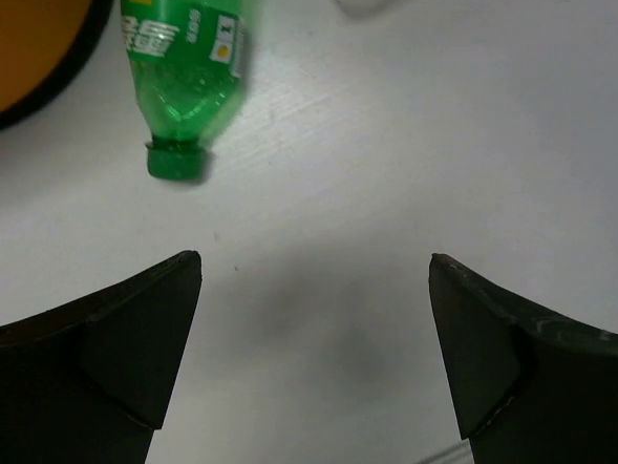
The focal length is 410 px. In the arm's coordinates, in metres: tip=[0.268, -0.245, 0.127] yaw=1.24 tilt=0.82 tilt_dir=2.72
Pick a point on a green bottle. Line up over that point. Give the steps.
Green bottle: pixel (183, 28)
Spot straight below the gripper: (302, 230)
Offset right in the picture ~ -0.058 m
Offset up in the picture ~ 0.102 m
Picture right, in the arm's axes = (cos(yaw), sin(yaw)) = (cos(1.24), sin(1.24)) = (0.325, 0.946)
Picture up, in the arm's axes = (-sin(yaw), cos(yaw)) = (-0.946, 0.325)
Move = offset right * picture right + offset up * picture up = -0.058 * (0.325, 0.946) + 0.102 * (-0.946, 0.325) = (-0.115, -0.022) m
Goal = tip + move = (0.268, -0.245) + (-0.115, -0.022) = (0.153, -0.267) m
Distance to move = sqrt((-0.115)**2 + (-0.022)**2) = 0.117 m
Already lined up (within 0.02 m)? 0.117 >= 0.02, so no
